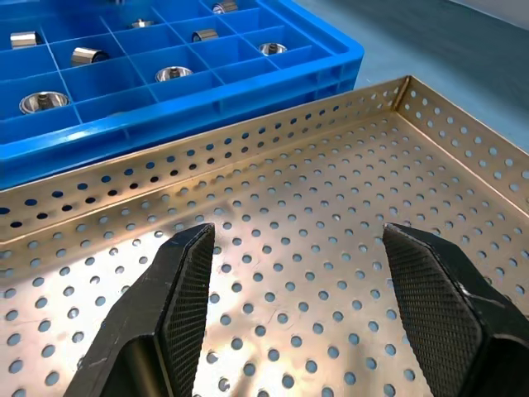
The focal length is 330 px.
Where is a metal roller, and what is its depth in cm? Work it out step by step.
Pixel: (83, 55)
Edge pixels: (71, 58), (103, 51)
Apparent span = √((103 − 71)² + (58 − 51)²) = 33 px
True span ≈ 2.8 cm
Distance from the camera = focal length × true span / apparent span = 330 × 2.8 / 33 = 28.0 cm
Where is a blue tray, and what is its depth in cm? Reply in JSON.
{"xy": [316, 74], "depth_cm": 26.5}
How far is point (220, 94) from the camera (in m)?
0.230
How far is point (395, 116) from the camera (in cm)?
31.9
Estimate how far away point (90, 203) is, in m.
0.216
